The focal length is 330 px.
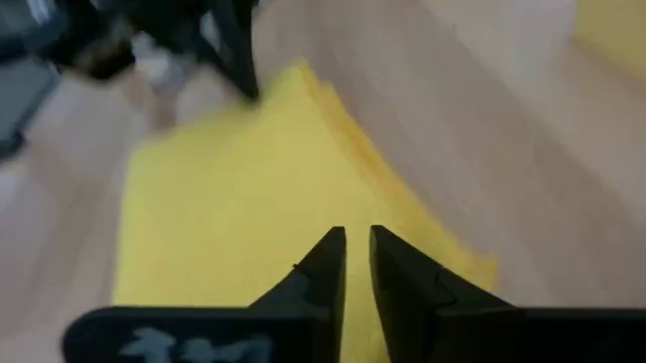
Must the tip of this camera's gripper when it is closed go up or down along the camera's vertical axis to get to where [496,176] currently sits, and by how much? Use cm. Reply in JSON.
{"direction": "up", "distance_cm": 2.2}

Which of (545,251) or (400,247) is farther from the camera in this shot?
(545,251)

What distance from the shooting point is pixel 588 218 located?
138 mm

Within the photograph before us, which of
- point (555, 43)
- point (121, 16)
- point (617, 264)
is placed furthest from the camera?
point (555, 43)

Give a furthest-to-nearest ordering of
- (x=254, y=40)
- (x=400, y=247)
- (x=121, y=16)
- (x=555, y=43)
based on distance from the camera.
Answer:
(x=254, y=40), (x=555, y=43), (x=121, y=16), (x=400, y=247)

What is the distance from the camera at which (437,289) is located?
6.4 centimetres

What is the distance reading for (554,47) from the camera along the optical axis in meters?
0.211

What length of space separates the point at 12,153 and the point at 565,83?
1.470 feet

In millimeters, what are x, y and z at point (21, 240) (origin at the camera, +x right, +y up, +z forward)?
(-205, -39, 220)

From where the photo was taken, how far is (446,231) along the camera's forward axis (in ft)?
0.493

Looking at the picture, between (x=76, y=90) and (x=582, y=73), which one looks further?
(x=76, y=90)

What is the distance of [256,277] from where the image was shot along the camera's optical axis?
0.158 meters

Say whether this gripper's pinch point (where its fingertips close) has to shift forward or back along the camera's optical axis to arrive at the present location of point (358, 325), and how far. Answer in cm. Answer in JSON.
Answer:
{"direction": "forward", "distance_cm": 2.3}

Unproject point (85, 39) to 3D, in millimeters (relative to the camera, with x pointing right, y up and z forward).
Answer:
(-144, 86, 195)

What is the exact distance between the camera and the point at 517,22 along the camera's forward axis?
0.239 meters

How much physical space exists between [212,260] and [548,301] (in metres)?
0.150

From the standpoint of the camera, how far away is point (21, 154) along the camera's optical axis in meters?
0.300

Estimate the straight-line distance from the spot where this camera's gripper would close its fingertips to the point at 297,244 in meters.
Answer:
0.061

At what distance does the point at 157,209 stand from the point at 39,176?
144mm

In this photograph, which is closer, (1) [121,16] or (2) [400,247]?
(2) [400,247]

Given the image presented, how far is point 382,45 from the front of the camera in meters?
0.264

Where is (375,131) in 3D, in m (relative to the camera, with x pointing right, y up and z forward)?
(0.032, 0.032, 0.203)

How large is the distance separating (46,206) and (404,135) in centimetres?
25.9

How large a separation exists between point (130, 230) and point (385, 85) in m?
0.191

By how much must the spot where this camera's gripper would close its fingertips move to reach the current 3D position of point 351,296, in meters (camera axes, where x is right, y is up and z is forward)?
(0.001, -0.030, 0.031)

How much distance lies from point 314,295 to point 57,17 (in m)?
0.215

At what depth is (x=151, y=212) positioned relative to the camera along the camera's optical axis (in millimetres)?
205
